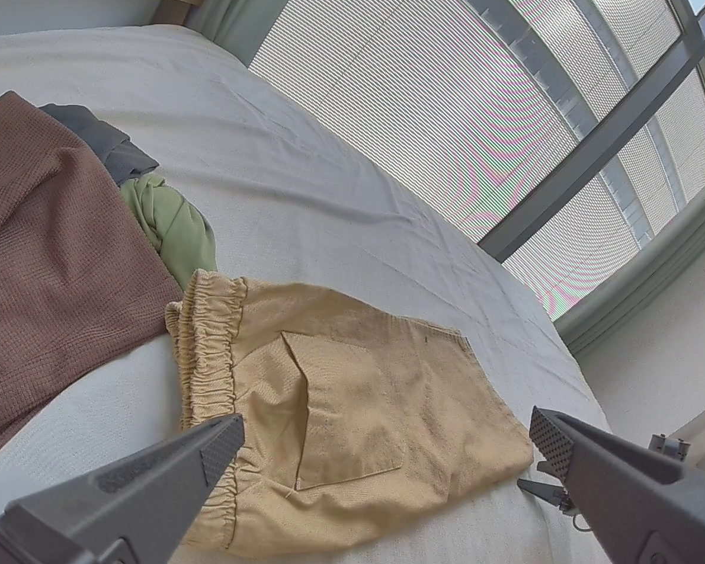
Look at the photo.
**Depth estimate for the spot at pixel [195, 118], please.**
Around 0.442 metres.

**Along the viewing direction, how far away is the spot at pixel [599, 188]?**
Around 1.160 metres.

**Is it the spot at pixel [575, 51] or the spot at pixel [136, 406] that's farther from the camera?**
The spot at pixel [575, 51].

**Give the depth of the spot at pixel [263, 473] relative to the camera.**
Around 0.163 metres.

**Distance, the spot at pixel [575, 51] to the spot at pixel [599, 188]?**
Around 0.648 metres.

